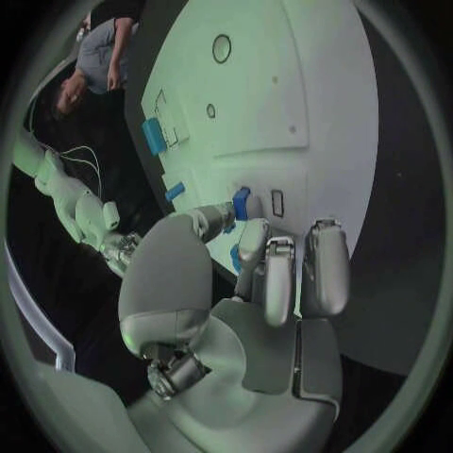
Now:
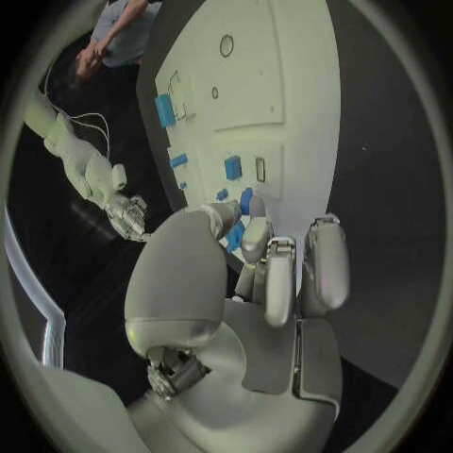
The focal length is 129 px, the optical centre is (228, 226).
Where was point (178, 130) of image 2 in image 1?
[172, 158]
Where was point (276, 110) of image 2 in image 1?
[298, 132]
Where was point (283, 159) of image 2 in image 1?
[307, 191]
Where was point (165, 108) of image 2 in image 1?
[154, 134]
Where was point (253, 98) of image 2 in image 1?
[265, 115]
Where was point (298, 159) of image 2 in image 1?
[326, 190]
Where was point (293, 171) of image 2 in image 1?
[320, 204]
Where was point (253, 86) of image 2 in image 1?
[264, 98]
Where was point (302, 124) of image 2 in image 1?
[331, 147]
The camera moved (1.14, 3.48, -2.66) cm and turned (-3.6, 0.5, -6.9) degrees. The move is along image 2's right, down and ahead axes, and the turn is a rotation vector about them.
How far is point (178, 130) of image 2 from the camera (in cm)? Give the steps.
Same point in image 1: (172, 158)
Lens distortion: too large to triangulate
Depth by eye ≈ 24.0 cm
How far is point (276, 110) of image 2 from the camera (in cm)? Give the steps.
Same point in image 1: (298, 132)
Lens distortion: too large to triangulate
Depth by eye ≈ 10.0 cm
